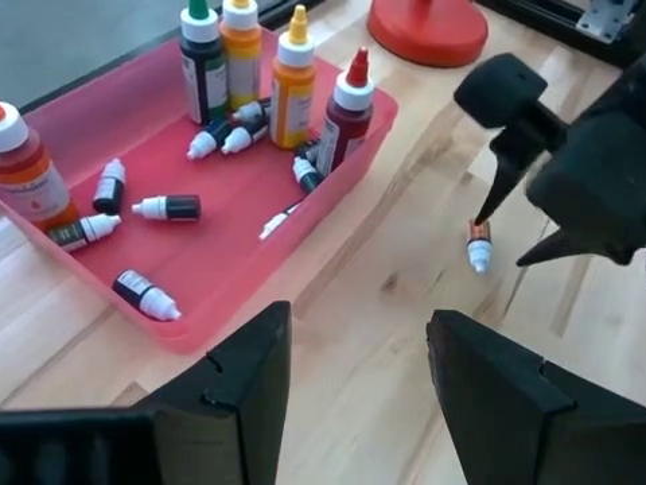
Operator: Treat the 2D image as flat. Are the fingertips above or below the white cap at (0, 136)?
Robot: below
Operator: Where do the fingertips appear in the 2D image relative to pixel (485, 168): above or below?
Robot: below
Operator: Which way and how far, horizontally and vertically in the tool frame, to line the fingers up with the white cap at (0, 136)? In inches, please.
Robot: left by 7.5 in, up by 1.2 in
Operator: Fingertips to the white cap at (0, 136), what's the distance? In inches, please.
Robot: 9.6 in
